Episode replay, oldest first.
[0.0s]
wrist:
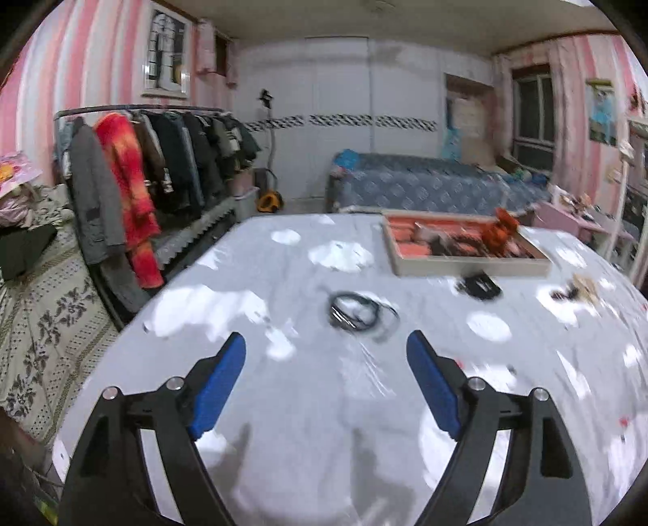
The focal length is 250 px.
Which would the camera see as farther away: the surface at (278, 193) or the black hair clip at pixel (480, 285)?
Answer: the surface at (278, 193)
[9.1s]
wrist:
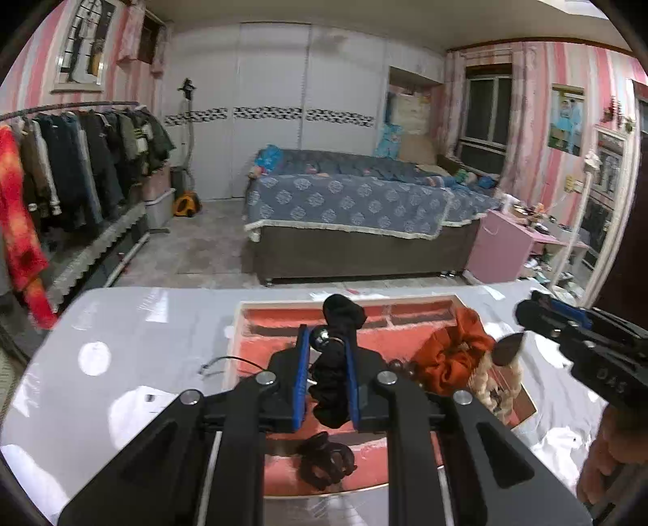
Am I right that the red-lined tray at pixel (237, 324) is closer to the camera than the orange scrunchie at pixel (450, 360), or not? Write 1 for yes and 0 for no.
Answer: 0
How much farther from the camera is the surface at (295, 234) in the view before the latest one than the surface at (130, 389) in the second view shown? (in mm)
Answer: 330 mm
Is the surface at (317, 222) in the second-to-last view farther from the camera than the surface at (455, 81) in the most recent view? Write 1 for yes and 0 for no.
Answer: 0
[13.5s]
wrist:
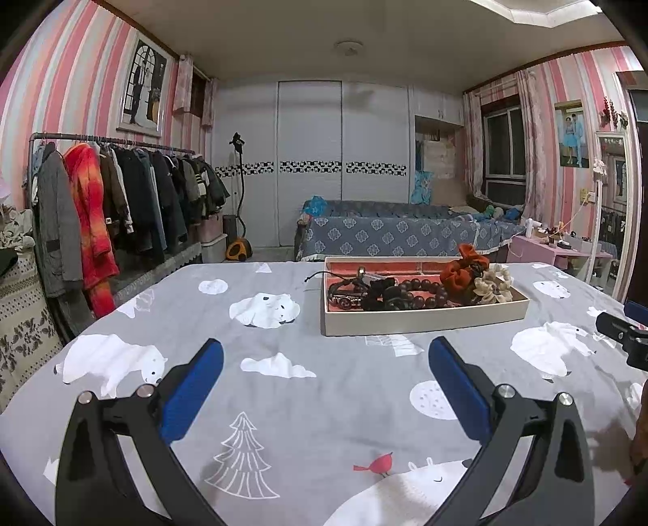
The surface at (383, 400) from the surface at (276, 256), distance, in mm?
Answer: approximately 3094 mm
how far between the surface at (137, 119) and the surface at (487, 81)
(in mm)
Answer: approximately 4225 mm
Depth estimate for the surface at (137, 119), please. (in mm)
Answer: approximately 1460 mm
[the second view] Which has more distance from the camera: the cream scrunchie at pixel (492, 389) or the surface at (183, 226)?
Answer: the surface at (183, 226)
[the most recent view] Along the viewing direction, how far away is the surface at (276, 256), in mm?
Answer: approximately 3210 mm
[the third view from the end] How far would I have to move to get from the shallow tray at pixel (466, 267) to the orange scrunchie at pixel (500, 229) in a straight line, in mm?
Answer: approximately 162 mm
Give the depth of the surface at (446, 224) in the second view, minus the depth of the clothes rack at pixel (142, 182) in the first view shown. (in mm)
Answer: 715 mm
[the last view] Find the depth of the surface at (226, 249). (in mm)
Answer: approximately 3133 mm
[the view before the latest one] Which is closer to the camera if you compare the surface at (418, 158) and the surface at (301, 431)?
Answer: the surface at (301, 431)
